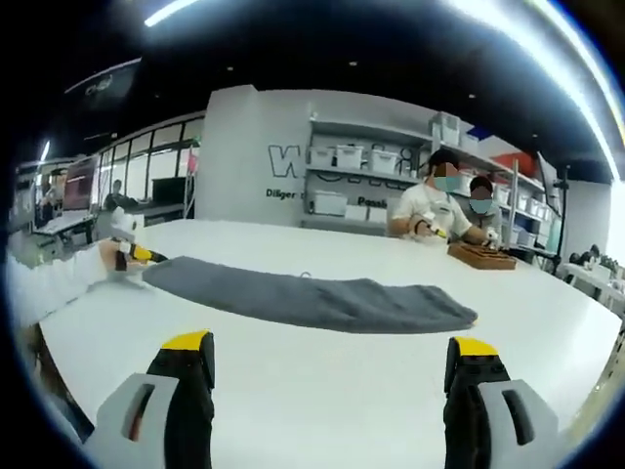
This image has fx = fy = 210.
The distance between the lens and the spot at (179, 145) is 3.04m.
The depth of the spot at (465, 172) is 2.55m.
The direct distance between the spot at (196, 246) and the spot at (179, 145) works out to 3.93m.
